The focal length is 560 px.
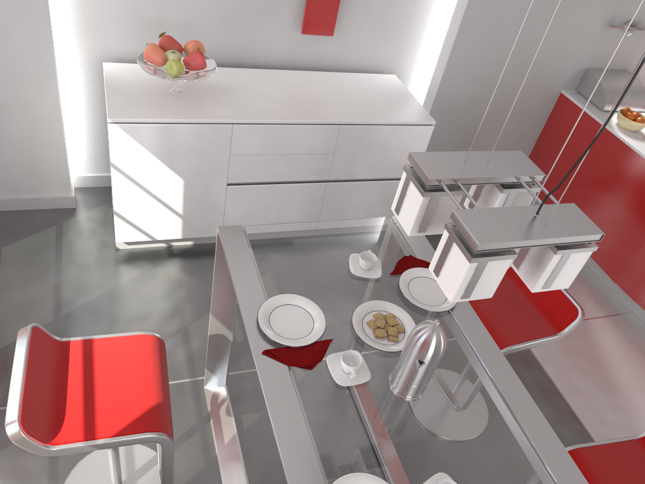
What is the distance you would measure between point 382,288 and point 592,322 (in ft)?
7.28

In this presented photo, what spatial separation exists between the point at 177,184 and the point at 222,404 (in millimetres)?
1189

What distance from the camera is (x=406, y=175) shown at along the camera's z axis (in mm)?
1217

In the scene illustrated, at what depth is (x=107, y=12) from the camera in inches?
117

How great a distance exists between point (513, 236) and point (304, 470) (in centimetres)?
78

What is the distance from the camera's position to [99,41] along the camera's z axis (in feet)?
10.0

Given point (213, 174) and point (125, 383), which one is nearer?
point (125, 383)

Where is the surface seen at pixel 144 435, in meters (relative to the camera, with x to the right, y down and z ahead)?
(-0.53, 0.57, 1.65)

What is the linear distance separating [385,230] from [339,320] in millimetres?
536

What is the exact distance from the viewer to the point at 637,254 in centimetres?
357

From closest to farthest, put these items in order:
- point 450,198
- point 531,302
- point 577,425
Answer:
point 450,198
point 531,302
point 577,425

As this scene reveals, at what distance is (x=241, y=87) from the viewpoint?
10.3 feet

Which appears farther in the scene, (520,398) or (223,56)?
(223,56)

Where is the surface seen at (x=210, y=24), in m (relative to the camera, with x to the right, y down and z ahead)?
(-0.64, -1.23, 3.18)

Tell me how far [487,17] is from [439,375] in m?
2.60

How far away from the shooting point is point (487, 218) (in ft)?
3.49

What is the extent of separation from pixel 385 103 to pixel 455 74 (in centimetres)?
66

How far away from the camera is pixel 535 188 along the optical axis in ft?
4.11

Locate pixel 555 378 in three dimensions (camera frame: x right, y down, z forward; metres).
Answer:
(1.30, 0.76, 3.12)

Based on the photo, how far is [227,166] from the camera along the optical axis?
3032 millimetres

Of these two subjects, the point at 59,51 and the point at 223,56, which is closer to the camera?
the point at 59,51

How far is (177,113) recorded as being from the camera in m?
2.79

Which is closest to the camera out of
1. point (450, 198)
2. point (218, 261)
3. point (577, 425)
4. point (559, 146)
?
point (450, 198)
